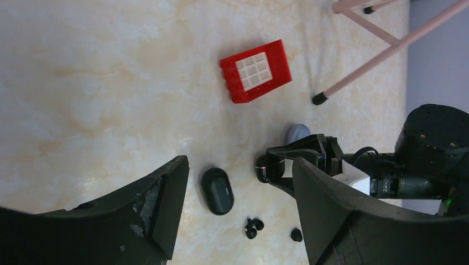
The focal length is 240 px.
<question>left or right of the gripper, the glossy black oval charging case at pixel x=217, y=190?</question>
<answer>Left!</answer>
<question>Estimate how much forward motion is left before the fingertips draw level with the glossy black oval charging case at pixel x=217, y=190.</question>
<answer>Roughly 6.1 cm ahead of the tips.</answer>
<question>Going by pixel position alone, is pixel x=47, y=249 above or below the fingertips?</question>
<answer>In the photo, pixel x=47, y=249 is below the fingertips.</answer>
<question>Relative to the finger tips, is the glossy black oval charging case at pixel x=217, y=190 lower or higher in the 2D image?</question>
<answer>The glossy black oval charging case at pixel x=217, y=190 is lower in the 2D image.</answer>
